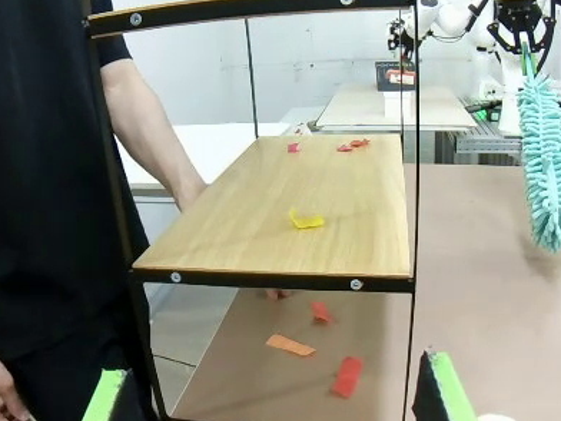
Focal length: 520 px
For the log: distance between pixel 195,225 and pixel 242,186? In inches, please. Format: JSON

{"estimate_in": 4}

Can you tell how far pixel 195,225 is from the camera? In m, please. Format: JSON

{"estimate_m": 0.43}

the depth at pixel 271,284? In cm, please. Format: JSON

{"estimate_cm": 35}

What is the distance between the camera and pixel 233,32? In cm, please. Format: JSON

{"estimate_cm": 341}

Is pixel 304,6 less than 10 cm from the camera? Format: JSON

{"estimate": false}

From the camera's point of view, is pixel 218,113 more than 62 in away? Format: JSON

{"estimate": true}

